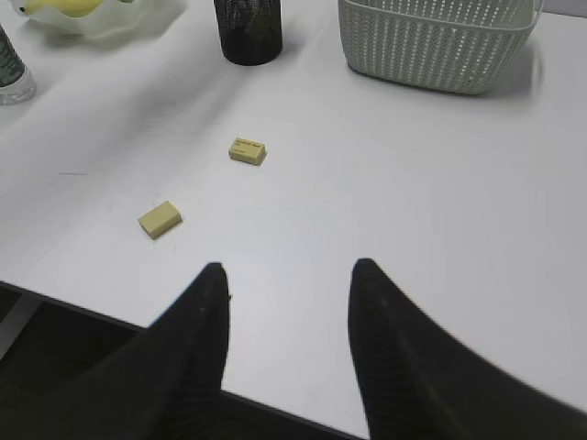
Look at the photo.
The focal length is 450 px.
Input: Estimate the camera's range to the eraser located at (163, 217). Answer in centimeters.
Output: It's roughly 39 centimeters from the lens.
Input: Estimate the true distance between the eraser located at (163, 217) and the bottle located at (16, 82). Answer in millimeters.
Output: 250 millimeters or so.
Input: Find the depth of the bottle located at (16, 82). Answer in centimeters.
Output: Around 49 centimeters.
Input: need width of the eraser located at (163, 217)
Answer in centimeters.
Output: It's about 3 centimeters across.
